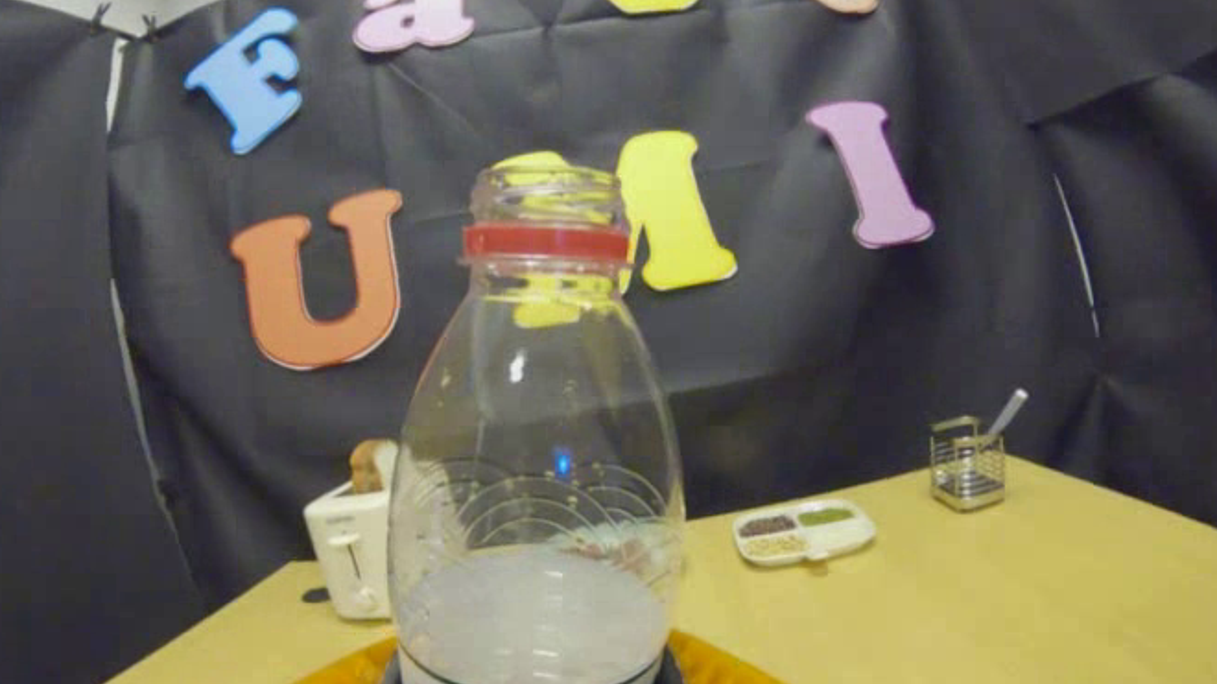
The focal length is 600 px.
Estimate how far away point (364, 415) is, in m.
0.862
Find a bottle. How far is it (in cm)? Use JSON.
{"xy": [541, 471], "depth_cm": 10.1}
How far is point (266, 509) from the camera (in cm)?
89.7
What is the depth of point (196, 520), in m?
0.898
